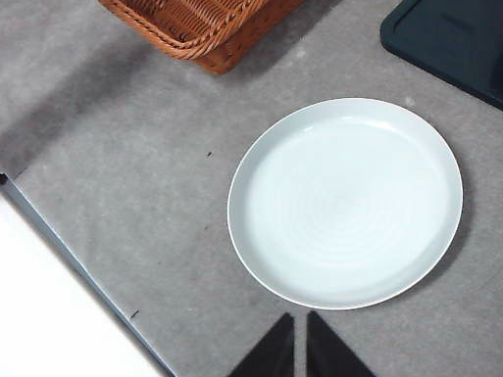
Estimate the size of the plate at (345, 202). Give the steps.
True span ≈ 18.4 cm
Edges: (227, 203), (462, 203)
Span in the image = 462 − 227 = 235 px
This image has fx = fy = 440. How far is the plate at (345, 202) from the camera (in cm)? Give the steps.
Distance = focal length × true span / span in the image = 440 × 18.4 / 235 = 34.5 cm
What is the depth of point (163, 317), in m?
0.36
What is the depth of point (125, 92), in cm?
47.6
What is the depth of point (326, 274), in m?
0.34
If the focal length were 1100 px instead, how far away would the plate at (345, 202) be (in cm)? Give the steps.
Distance = focal length × true span / span in the image = 1100 × 18.4 / 235 = 86.1 cm
